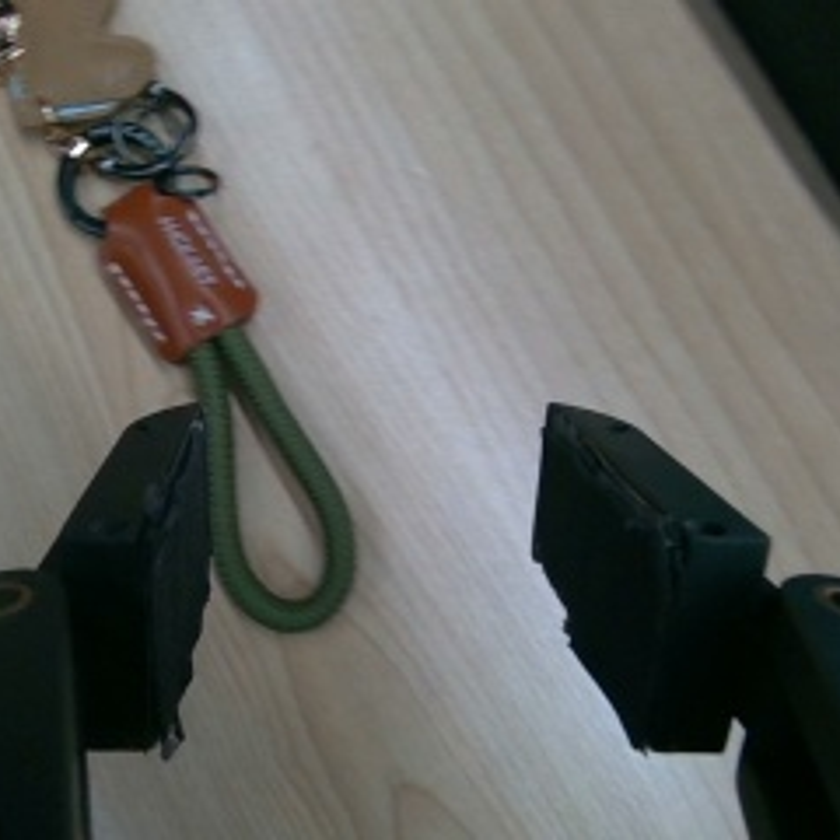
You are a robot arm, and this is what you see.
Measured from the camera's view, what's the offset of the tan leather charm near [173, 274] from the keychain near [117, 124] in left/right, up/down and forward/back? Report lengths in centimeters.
Right by 1.5 centimetres, down by 3.7 centimetres and back by 1.1 centimetres
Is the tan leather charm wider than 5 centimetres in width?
No
